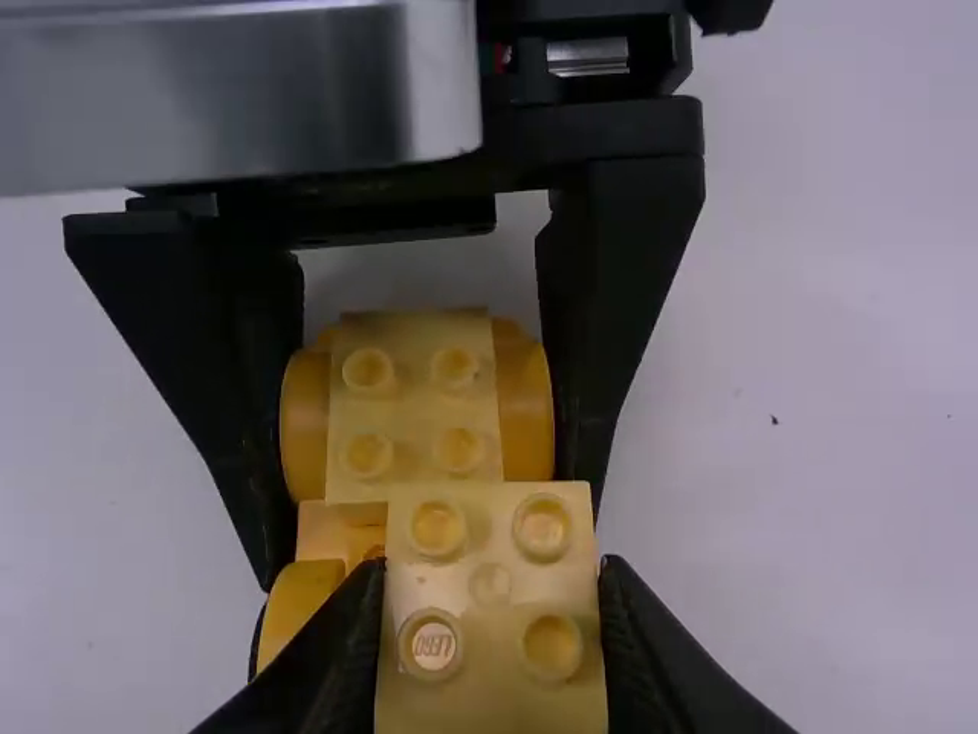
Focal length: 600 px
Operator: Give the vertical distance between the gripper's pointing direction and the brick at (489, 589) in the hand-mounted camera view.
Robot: up 0.5 cm
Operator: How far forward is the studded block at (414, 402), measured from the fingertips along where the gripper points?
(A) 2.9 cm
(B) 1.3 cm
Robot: A
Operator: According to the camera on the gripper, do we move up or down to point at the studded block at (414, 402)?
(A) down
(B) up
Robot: B
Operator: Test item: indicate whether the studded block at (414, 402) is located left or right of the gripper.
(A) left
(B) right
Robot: A
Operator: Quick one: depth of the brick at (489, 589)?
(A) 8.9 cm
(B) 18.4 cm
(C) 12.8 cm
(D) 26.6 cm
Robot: A
